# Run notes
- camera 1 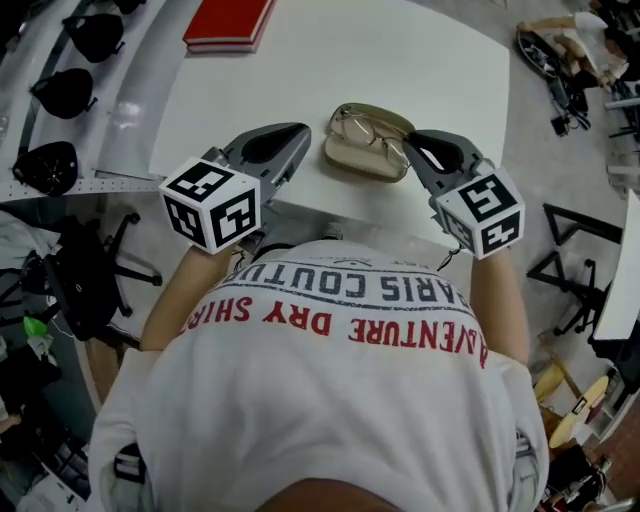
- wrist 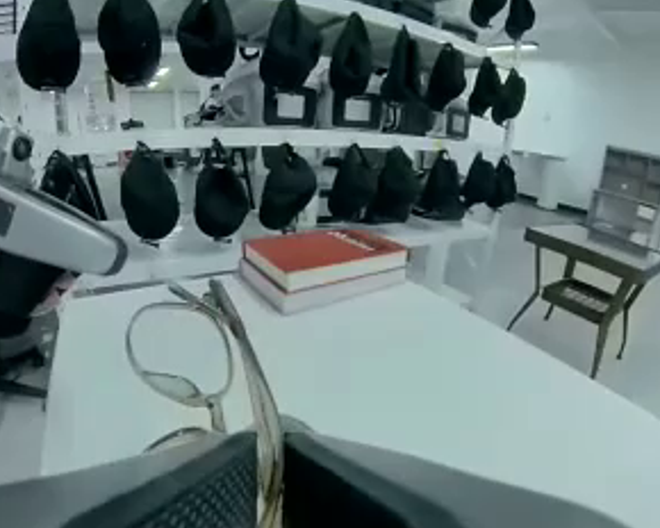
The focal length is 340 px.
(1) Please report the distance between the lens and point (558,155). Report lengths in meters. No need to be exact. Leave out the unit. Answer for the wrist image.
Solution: 4.2
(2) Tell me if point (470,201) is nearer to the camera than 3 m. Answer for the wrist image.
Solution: yes
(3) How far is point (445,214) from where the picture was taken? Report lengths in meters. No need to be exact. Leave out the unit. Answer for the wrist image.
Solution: 1.7
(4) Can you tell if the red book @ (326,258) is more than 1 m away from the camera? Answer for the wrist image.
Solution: no
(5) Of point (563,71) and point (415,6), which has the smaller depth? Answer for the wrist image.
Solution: point (415,6)
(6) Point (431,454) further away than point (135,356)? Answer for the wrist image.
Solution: no
